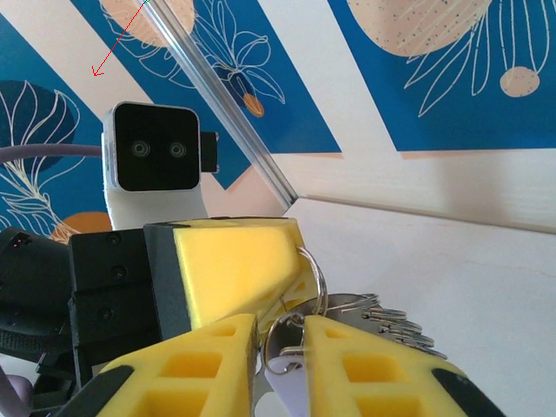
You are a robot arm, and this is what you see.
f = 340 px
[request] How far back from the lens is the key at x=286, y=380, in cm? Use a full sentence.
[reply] The key at x=286, y=380 lies at roughly 10.2 cm from the camera.
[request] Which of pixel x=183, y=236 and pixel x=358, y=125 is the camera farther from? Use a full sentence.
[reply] Between pixel x=358, y=125 and pixel x=183, y=236, the one that lies farther from the camera is pixel x=358, y=125.
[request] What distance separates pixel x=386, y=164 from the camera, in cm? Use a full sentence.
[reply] Along the camera's viewing axis, pixel x=386, y=164 is 59.2 cm out.
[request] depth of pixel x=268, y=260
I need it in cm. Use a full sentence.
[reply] In camera coordinates, pixel x=268, y=260 has a depth of 10.0 cm.
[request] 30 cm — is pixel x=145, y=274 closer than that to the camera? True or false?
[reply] true
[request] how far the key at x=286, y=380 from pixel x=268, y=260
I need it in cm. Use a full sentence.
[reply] The segment joining the key at x=286, y=380 and pixel x=268, y=260 has a length of 3.7 cm.
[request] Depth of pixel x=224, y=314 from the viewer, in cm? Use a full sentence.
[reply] The z-distance from the camera to pixel x=224, y=314 is 9.9 cm.
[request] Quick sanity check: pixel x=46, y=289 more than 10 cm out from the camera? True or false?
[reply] true
